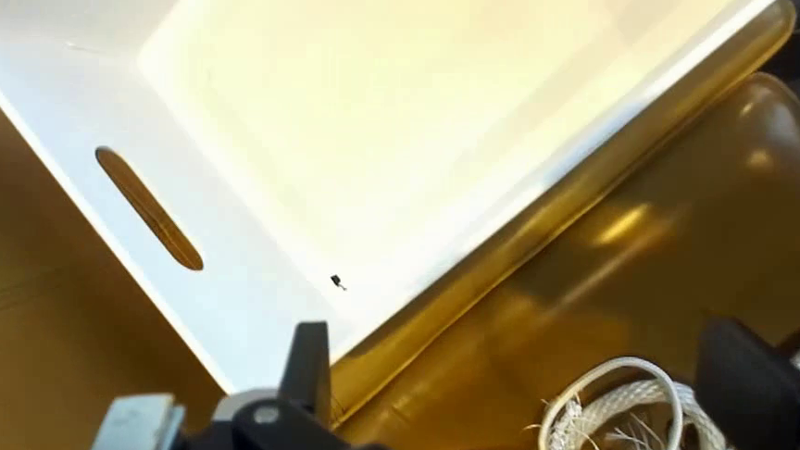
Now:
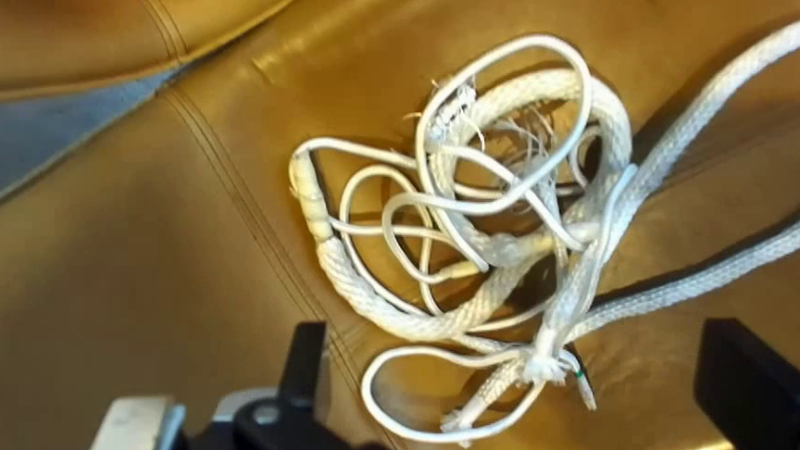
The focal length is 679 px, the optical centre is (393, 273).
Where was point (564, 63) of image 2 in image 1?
[648, 375]
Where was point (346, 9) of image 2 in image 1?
[461, 356]
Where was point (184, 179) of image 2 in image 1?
out of view
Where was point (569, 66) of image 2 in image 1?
[653, 377]
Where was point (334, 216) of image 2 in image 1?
out of view
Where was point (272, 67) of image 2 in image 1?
[406, 406]
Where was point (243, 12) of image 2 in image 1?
[380, 373]
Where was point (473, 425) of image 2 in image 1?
out of view
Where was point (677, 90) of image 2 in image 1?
hidden
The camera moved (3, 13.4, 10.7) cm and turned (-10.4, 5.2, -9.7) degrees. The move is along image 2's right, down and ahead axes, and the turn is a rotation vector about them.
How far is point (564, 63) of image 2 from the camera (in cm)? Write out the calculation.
In image 1: (648, 375)
Lens distortion: small
Corrected for the turn = (648, 375) rotated by (10.4, -5.2, 9.7) degrees = (567, 285)
Disparity in y = 285 - 63 = 222 px
Pixels from centre = 285 - 273 = 12 px
Depth = (focal length × move down - pixels from centre × move ahead) / disparity = (679 × 13.4 - 12 × 10.7) / 222 = (9098.6 - 128.4) / 222 = 8970.2 / 222 = 40.4 cm
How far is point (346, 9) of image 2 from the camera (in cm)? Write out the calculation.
In image 1: (461, 356)
Lens distortion: small
Corrected for the turn = (461, 356) rotated by (10.4, -5.2, 9.7) degrees = (395, 238)
Disparity in y = 238 - 9 = 229 px
Pixels from centre = 238 - 273 = -35 px
Depth = (focal length × move down - pixels from centre × move ahead) / disparity = (679 × 13.4 - (-35) × 10.7) / 229 = (9098.6 - (-374.5)) / 229 = 9473.1 / 229 = 41.4 cm
